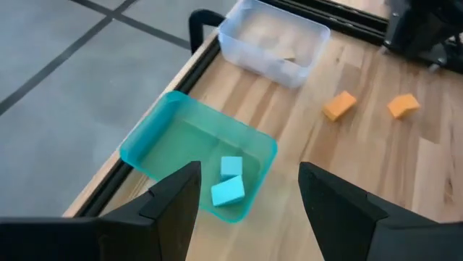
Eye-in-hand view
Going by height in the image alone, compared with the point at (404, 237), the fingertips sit higher.
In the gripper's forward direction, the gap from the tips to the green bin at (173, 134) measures 27 cm.
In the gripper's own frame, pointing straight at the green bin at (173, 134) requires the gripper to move down.
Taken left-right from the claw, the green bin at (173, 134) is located 11 cm to the left.
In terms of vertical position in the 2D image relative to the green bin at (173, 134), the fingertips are further down.
